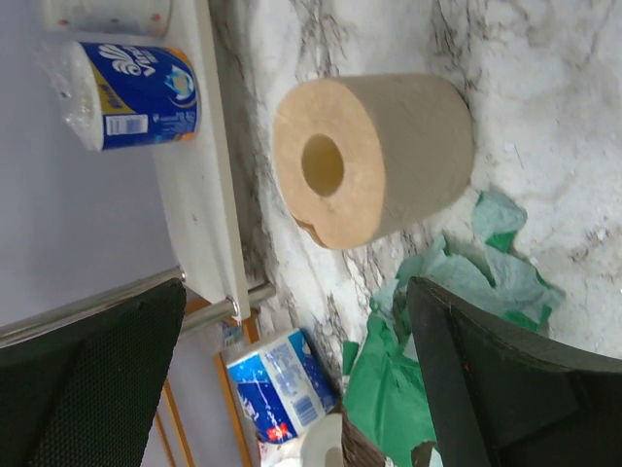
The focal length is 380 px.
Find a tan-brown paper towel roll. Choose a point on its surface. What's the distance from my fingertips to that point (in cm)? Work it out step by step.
Where the fingertips would meet: at (296, 286), depth ≈ 14.9 cm
Tan-brown paper towel roll: at (374, 150), depth ≈ 21.5 cm
Forward = object depth − fingertip depth = 21.5 − 14.9 = 6.6 cm
Right of the fingertips ≈ 4.1 cm
Down from the fingertips ≈ -6.8 cm
Total distance = √(forward² + right² + down²) = √(6.6² + 4.1² + (-6.8)²) = 10.3 cm
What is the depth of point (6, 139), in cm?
52.5
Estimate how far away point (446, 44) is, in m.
0.272
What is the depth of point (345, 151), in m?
0.231
